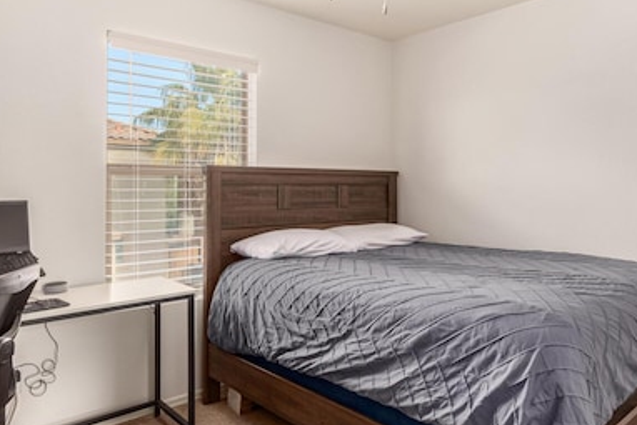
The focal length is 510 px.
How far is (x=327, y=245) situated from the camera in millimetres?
3104

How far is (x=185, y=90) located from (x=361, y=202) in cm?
149

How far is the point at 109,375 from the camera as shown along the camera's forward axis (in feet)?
9.71

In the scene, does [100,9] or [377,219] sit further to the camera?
[377,219]

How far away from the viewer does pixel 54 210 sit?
2.78 meters

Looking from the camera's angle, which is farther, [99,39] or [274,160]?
[274,160]

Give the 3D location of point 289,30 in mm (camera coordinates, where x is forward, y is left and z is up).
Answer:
(3588, 197, 1296)

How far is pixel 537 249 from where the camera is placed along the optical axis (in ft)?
10.5

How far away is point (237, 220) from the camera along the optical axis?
10.6 feet

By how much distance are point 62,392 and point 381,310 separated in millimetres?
1826

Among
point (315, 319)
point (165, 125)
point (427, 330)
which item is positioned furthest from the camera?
point (165, 125)

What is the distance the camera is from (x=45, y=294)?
2.61 metres

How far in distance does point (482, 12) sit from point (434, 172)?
48.3 inches

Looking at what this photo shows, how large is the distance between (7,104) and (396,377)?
7.32 feet

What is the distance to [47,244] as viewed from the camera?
276 centimetres

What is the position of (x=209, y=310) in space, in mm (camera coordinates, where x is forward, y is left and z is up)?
(3052, 604, -552)

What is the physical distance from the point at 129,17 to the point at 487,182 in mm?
2481

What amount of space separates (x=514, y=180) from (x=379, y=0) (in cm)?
152

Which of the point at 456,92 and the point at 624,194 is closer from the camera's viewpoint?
the point at 624,194

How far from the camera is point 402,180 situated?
4154 mm

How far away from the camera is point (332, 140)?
3.88m

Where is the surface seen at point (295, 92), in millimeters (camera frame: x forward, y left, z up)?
(3653, 149, 869)

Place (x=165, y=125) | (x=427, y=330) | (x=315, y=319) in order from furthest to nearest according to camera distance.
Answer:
1. (x=165, y=125)
2. (x=315, y=319)
3. (x=427, y=330)
